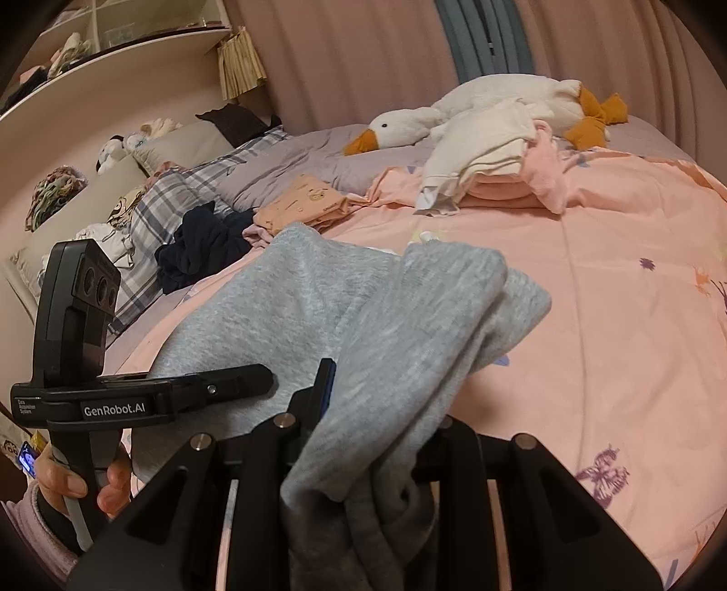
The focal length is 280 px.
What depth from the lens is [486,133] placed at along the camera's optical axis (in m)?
0.377

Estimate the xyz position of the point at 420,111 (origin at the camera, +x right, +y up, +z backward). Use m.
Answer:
(0.184, 0.612, -0.756)

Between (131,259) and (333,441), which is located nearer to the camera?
(333,441)

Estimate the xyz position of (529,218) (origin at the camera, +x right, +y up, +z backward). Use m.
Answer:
(0.272, 0.131, -0.391)

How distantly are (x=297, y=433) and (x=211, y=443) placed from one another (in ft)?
0.092

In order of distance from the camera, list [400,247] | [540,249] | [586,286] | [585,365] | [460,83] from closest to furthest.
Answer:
[585,365], [586,286], [540,249], [400,247], [460,83]

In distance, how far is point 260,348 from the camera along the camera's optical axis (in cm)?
16.1

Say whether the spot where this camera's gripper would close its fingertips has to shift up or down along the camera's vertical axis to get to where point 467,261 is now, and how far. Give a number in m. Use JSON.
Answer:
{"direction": "up", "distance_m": 0.049}

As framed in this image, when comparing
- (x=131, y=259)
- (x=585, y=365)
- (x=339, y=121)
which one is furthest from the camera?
(x=339, y=121)

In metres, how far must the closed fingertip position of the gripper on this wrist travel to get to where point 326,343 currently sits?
0.050

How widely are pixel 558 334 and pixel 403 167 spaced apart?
0.478m

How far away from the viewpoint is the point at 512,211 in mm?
421

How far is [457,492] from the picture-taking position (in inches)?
2.04

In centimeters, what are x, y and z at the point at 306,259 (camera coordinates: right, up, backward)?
(-4.3, 2.9, -20.3)

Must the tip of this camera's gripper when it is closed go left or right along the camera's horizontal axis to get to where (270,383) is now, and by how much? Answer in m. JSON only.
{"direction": "left", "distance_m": 0.056}

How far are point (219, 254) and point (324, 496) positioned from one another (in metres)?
0.611

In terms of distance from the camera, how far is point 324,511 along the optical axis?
0.211 ft

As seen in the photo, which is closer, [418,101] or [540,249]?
[540,249]

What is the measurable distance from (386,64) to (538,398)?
1403mm

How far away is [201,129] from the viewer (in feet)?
3.240

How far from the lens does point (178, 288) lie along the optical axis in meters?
0.602

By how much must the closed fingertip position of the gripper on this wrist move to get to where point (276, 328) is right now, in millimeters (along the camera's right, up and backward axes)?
(-57, 17, -41)

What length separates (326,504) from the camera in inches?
2.56

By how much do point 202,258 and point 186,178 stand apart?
559 millimetres

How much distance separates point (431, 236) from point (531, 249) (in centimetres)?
16.1

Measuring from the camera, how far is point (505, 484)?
2.43 inches

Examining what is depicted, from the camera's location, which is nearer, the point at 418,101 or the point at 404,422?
the point at 404,422
